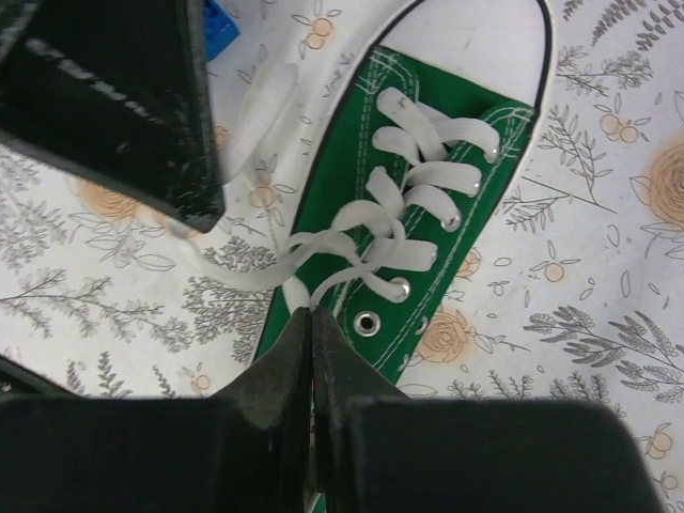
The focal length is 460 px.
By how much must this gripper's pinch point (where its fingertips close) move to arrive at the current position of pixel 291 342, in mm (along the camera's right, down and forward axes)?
(-3, 1, -39)

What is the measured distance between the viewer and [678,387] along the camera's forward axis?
0.235 metres

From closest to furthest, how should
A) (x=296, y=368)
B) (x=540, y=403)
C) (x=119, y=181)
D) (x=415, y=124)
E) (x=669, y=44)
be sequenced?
(x=540, y=403) → (x=296, y=368) → (x=119, y=181) → (x=415, y=124) → (x=669, y=44)

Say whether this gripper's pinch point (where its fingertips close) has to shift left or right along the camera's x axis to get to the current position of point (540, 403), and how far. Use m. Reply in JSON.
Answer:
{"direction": "right", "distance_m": 0.024}

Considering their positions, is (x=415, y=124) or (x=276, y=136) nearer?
(x=415, y=124)

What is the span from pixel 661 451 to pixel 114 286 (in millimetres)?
292

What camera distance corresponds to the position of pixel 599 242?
23.5 centimetres

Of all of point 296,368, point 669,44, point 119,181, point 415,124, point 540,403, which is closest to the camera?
point 540,403

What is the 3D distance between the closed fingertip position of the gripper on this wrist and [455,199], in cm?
7.4

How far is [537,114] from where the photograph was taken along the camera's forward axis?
0.662 feet

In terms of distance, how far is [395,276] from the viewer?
0.170m

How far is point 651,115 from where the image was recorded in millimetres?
233

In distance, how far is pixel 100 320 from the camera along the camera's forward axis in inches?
9.47

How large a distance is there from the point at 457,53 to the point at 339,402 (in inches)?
6.49

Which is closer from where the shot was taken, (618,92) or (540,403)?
(540,403)

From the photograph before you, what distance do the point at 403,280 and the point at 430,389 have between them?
9.2 cm

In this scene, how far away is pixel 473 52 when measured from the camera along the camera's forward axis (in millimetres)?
191

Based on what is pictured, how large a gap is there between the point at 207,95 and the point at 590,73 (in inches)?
7.69

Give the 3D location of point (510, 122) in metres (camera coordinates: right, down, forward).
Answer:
(0.068, -0.054, 0.192)

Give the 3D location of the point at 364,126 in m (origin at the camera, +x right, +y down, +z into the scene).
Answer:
(0.010, -0.056, 0.201)

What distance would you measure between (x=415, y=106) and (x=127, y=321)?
18.0 centimetres

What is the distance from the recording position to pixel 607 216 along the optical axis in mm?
235

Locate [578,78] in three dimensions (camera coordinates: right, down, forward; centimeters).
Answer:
(11.6, -8.8, 23.4)

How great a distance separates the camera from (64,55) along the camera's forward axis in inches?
4.09

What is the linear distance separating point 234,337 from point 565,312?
0.168 m

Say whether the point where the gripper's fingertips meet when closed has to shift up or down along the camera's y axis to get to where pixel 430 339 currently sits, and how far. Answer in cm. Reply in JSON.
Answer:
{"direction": "down", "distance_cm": 2.2}

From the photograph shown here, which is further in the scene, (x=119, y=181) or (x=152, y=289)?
(x=152, y=289)
